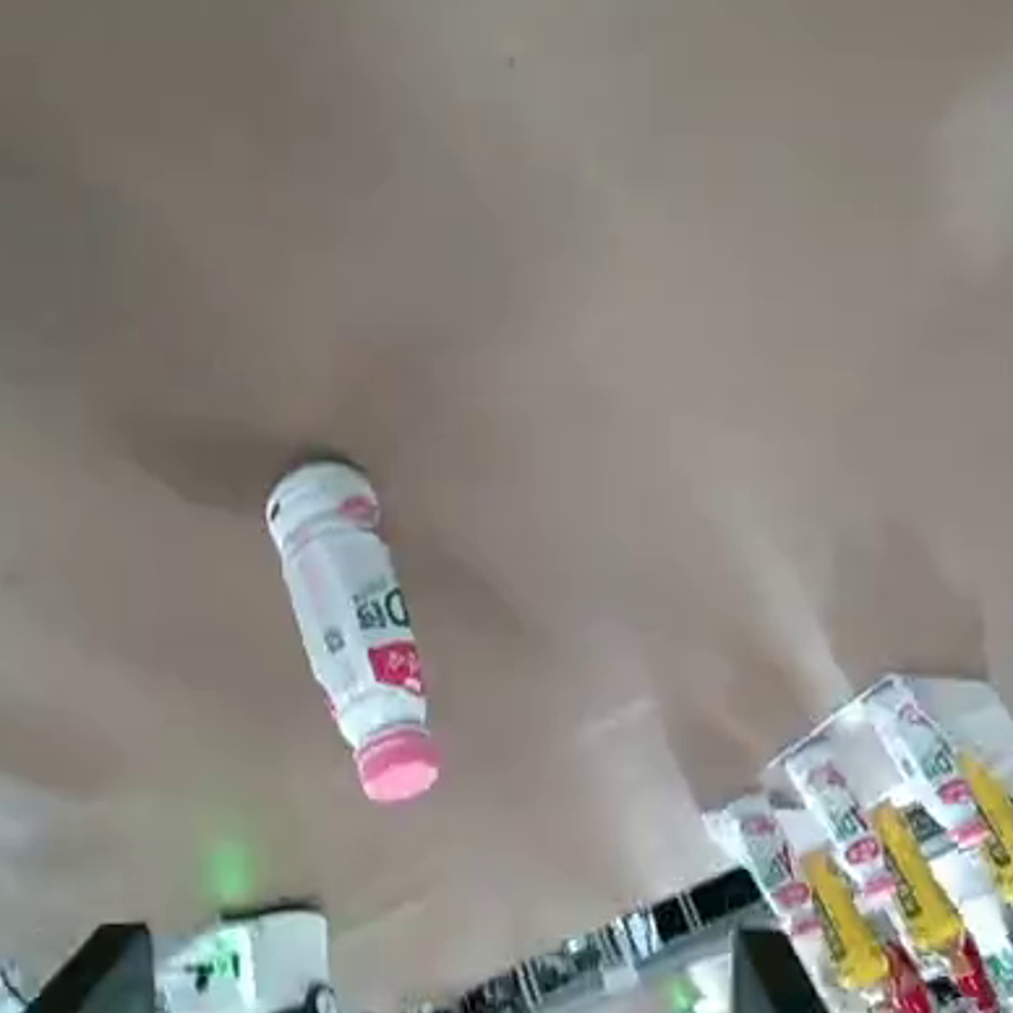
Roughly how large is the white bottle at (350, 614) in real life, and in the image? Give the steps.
Physical span ≈ 20.2 cm
Edges: (309, 466), (402, 801)
Span in the image = √((402 - 309)² + (801 - 466)²) = 348 px
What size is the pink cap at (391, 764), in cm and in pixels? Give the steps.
Physical span ≈ 4.0 cm
Edges: (358, 764), (437, 764)
Span in the image = 437 - 358 = 79 px
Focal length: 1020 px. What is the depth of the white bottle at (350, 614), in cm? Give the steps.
Depth = focal length × physical span / span in the image = 1020 × 20.2 / 348 = 59.2 cm
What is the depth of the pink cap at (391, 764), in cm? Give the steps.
Depth = focal length × physical span / span in the image = 1020 × 4.0 / 79 = 51.6 cm
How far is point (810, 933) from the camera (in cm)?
128.5
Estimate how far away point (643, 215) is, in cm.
52.6
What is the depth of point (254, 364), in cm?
52.5
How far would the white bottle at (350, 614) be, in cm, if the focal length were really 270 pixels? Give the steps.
Depth = focal length × physical span / span in the image = 270 × 20.2 / 348 = 15.7 cm
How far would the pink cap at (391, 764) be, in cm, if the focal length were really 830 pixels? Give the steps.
Depth = focal length × physical span / span in the image = 830 × 4.0 / 79 = 42.0 cm
